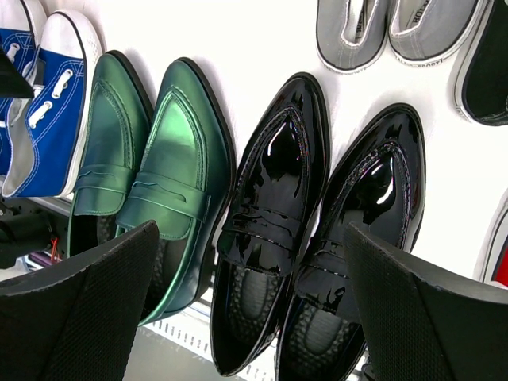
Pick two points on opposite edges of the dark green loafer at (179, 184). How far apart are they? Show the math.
Actual size ≈ 26.9 cm
Opposite edges: (145, 323), (205, 79)
Apparent size = √((205 − 145)² + (323 − 79)²) = 251 px
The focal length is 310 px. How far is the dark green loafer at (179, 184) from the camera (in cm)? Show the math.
Distance from the camera = focal length × actual size / apparent size = 310 × 26.9 / 251 = 33.2 cm
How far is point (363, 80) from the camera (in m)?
0.308
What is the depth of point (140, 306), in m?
0.124
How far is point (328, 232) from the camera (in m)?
0.286
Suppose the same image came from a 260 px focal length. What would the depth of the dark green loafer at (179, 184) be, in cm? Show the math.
Distance from the camera = focal length × actual size / apparent size = 260 × 26.9 / 251 = 27.9 cm
